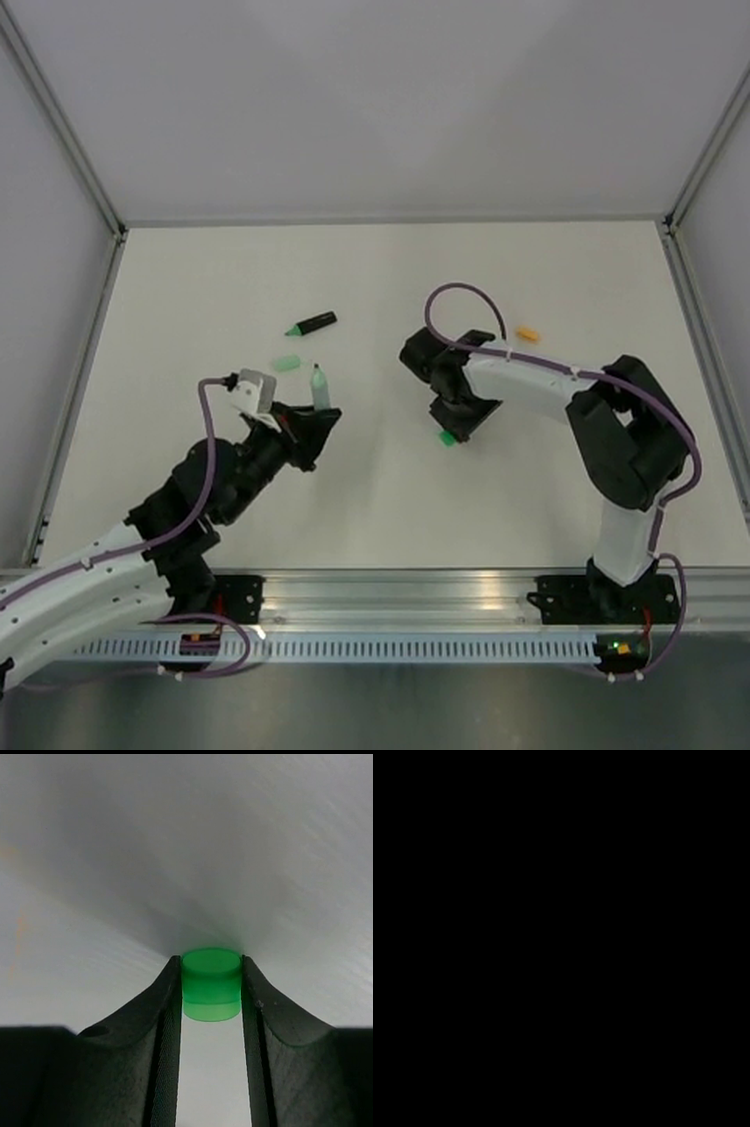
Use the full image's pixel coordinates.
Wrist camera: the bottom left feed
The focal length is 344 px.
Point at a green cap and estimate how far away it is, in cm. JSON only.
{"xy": [211, 985], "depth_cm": 13.7}
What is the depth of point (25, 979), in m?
0.164
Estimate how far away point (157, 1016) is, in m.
0.085
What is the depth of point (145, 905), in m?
0.140
